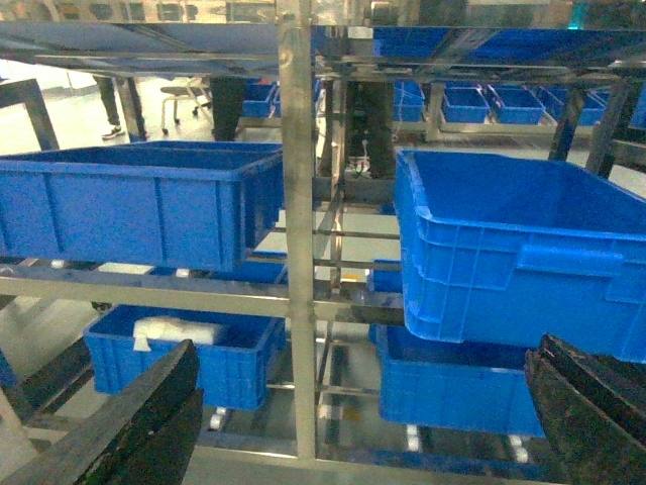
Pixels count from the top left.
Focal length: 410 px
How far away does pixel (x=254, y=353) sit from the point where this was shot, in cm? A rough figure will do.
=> 89
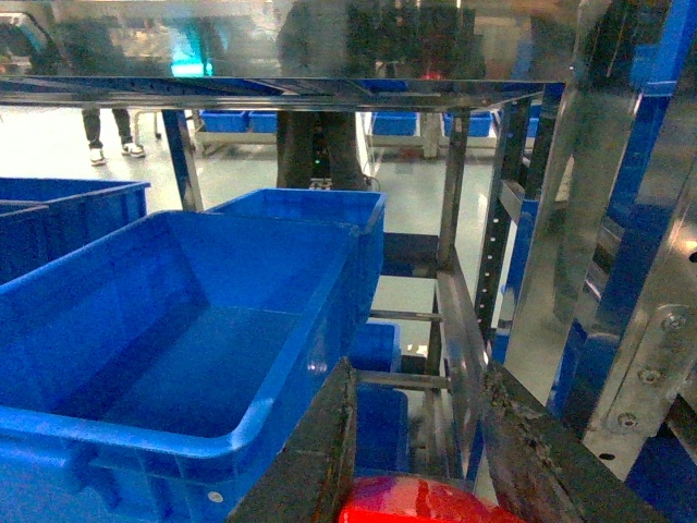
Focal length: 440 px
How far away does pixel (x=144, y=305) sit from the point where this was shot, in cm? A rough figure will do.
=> 65
